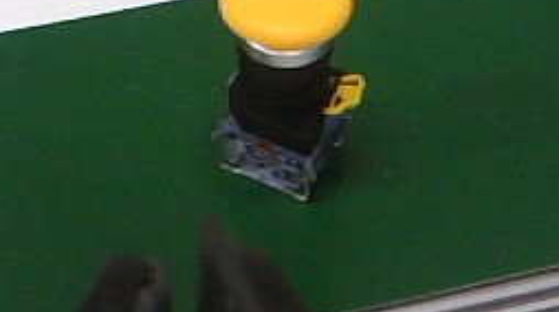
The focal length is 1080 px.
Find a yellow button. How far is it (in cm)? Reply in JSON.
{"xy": [287, 3], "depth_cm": 29.5}
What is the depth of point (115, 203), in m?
0.354
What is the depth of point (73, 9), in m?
0.520
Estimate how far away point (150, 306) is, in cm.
10.6
